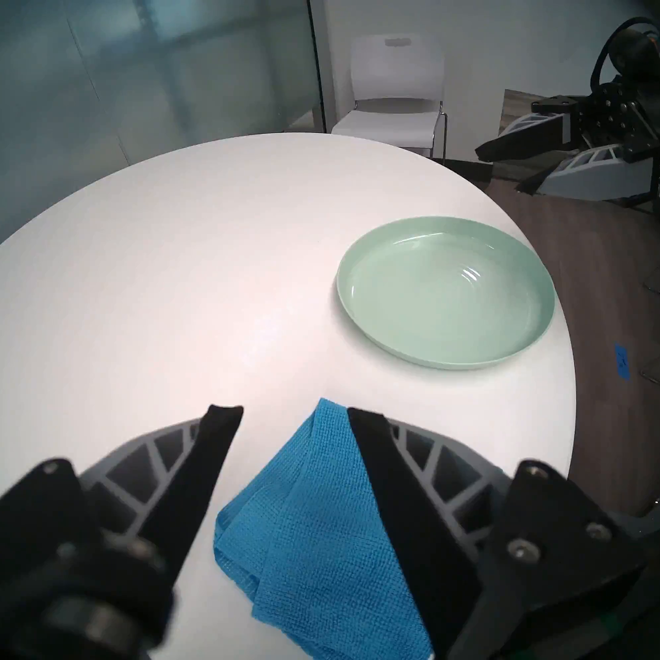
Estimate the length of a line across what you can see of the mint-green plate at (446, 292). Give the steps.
Physical span ≈ 18.6 cm
Edges: (338, 269), (552, 315)
Span in pixels = √((552 - 338)² + (315 - 269)²) = 219 px
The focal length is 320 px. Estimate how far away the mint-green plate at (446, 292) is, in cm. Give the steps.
Distance = focal length · physical span / span in pixels = 320 · 18.6 / 219 = 27.2 cm
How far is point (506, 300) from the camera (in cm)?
26.9
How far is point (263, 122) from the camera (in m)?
1.348
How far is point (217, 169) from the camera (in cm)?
56.0
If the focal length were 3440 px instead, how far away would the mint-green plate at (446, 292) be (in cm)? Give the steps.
Distance = focal length · physical span / span in pixels = 3440 · 18.6 / 219 = 292.2 cm
